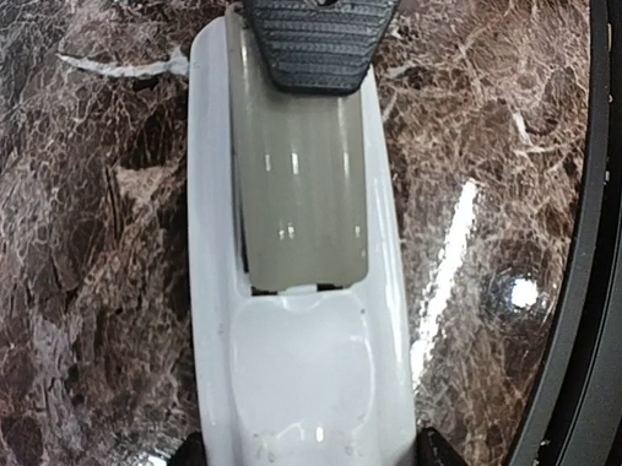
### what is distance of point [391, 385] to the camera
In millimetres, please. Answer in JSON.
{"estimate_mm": 85}

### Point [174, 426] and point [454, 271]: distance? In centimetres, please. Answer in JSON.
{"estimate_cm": 8.5}

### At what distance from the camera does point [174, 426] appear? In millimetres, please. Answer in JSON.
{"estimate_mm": 97}

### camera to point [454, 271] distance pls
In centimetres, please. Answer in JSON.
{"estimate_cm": 11.0}

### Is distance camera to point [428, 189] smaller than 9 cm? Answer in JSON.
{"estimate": false}

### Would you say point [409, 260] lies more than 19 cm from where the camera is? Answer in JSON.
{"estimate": false}

